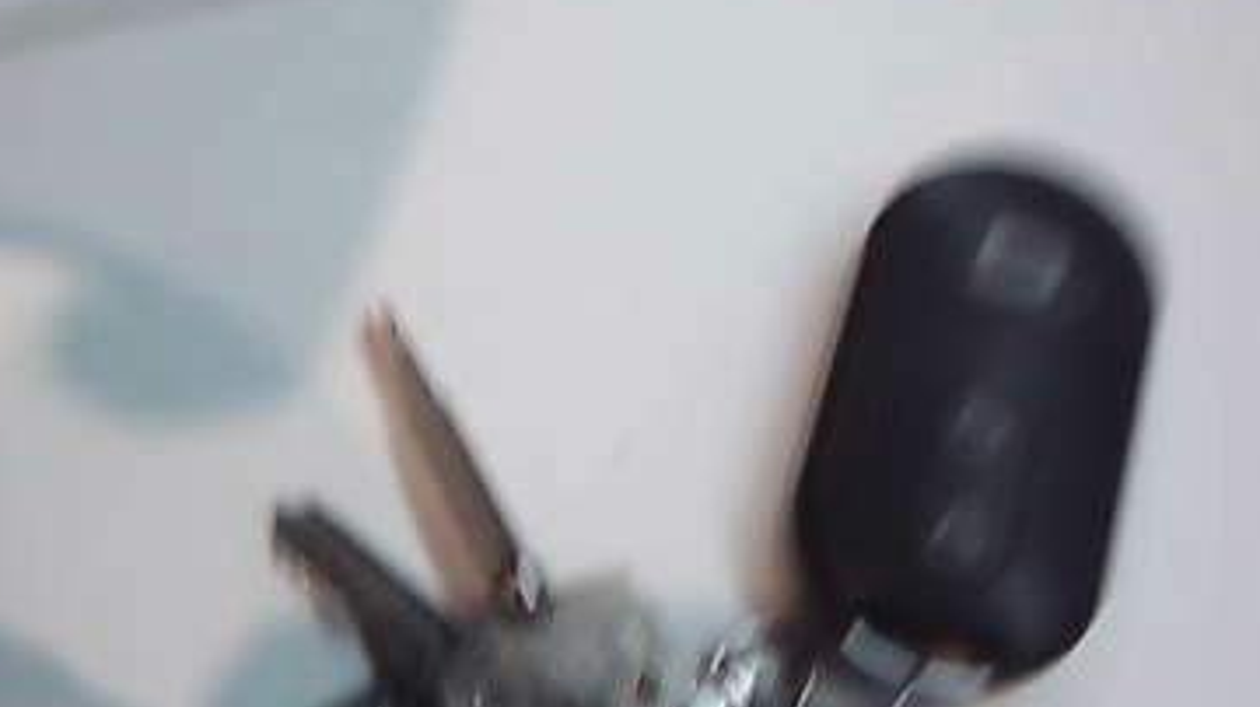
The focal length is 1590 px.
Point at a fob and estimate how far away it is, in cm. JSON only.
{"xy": [971, 442], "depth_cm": 17.8}
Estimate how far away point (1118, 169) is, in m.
0.212
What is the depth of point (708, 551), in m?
0.191
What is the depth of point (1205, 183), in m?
0.212
